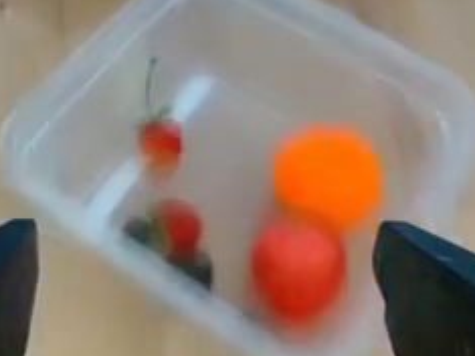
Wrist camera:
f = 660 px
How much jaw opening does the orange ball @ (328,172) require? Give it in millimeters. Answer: I'd estimate 50 millimeters.
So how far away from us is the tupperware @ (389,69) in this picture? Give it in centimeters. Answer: Close to 30.8 centimeters.
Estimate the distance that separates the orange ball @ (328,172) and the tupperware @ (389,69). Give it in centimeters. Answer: I get 5.7 centimeters.
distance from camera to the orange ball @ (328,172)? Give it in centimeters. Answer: Depth: 30.3 centimeters.
